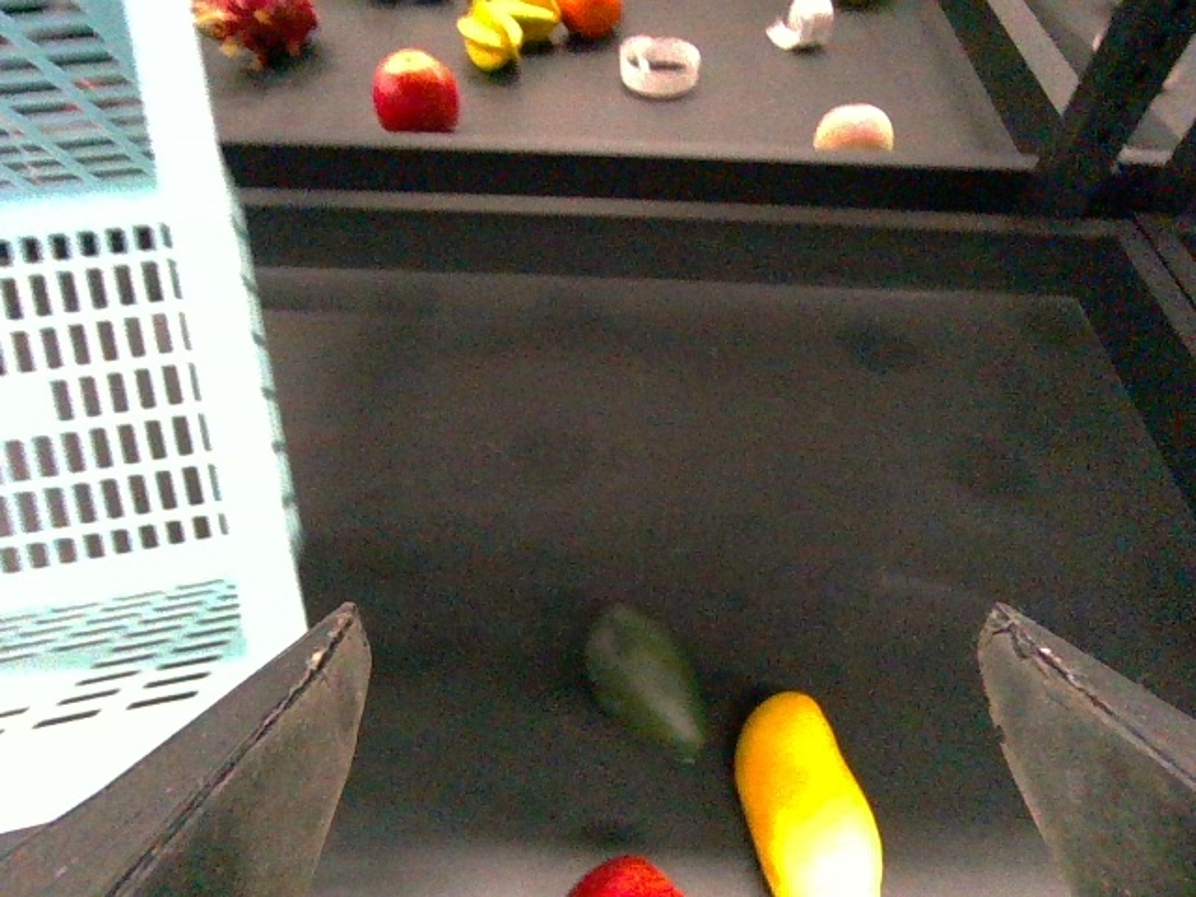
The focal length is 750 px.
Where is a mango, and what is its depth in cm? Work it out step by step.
Pixel: (808, 802)
Opposite edges: (747, 821), (859, 785)
Apparent size = sqrt((859 - 747)**2 + (821 - 785)**2) = 118 px
Physical size ~ 6.1 cm
Distance from the camera = focal length * physical size / apparent size = 750 * 6.1 / 118 = 38.8 cm
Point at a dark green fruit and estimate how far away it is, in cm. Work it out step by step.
Pixel: (649, 679)
Opposite edges: (590, 636), (708, 724)
Apparent size = sqrt((708 - 590)**2 + (724 - 636)**2) = 147 px
Physical size ~ 8.5 cm
Distance from the camera = focal length * physical size / apparent size = 750 * 8.5 / 147 = 43.4 cm
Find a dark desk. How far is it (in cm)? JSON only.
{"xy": [748, 430], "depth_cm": 58.0}
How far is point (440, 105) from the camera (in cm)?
81.0
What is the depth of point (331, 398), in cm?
59.9
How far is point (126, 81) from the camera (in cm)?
28.7
